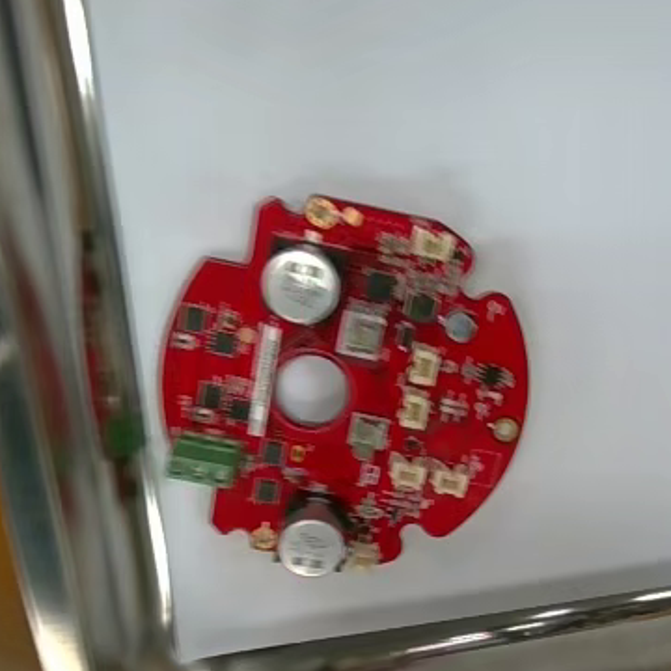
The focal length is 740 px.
the circuit board located at (343, 388) grasp width: 90 mm
the circuit board located at (343, 388) camera range: 184 mm
